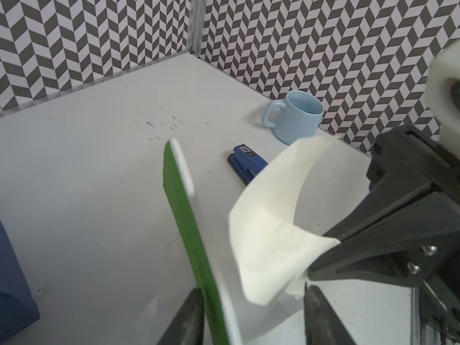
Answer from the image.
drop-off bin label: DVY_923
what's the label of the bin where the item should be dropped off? DVY_923
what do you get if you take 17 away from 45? 45 minus 17 is 28.
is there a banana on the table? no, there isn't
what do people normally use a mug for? a mug is normally used for drinking things like coffee or tea.
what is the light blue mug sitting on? the light blue mug is on the pale table.
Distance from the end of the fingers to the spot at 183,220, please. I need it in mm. 34 mm.
